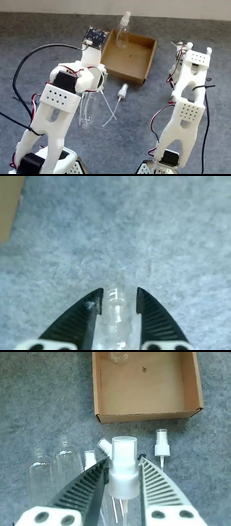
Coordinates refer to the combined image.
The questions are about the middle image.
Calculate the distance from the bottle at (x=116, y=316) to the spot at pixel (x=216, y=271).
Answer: 4 inches
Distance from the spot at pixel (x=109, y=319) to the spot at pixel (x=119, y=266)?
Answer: 2 inches
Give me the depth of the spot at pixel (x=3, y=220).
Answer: 4 inches
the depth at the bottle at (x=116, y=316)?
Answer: 6 inches
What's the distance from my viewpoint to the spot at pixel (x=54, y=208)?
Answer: 5 inches
